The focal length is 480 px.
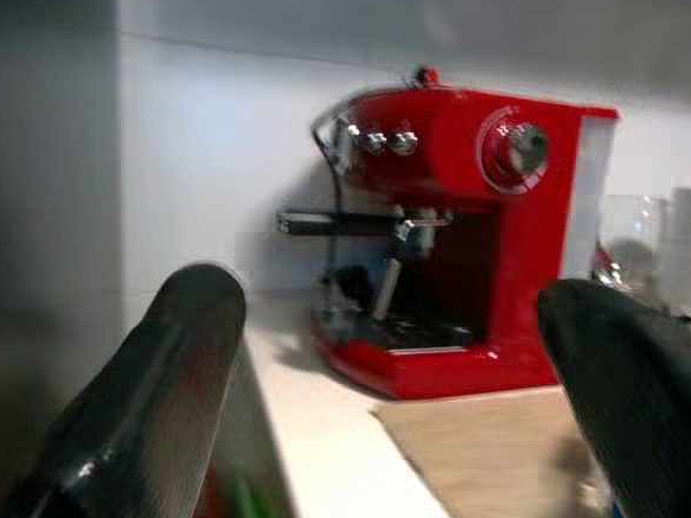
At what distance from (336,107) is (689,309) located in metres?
0.499

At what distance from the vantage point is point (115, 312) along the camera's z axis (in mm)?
545

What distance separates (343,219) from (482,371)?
191 mm

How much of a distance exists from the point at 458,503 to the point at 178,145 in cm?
44.8

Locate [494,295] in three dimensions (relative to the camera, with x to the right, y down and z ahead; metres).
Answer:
(0.137, 0.034, 0.441)

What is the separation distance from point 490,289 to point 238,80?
35.9cm

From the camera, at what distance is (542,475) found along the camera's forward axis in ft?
1.045

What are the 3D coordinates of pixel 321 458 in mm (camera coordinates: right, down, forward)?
(-16, 135, 329)

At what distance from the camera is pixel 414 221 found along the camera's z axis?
44.0cm

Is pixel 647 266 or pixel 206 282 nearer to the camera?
pixel 206 282

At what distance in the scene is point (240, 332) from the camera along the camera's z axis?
0.331ft

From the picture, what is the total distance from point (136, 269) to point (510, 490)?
437mm

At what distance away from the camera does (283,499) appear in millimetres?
301

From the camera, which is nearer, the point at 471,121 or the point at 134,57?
the point at 471,121

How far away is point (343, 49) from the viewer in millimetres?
577

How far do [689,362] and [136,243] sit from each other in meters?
0.552

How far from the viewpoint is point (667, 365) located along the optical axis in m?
0.065

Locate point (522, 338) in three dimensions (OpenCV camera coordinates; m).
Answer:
(0.165, 0.074, 0.450)

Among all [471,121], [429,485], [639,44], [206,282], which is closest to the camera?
[206,282]

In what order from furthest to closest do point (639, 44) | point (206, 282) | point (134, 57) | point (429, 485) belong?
point (639, 44)
point (134, 57)
point (429, 485)
point (206, 282)

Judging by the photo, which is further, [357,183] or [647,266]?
[647,266]

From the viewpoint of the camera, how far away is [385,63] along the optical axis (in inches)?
23.52

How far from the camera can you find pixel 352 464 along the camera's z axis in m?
0.323
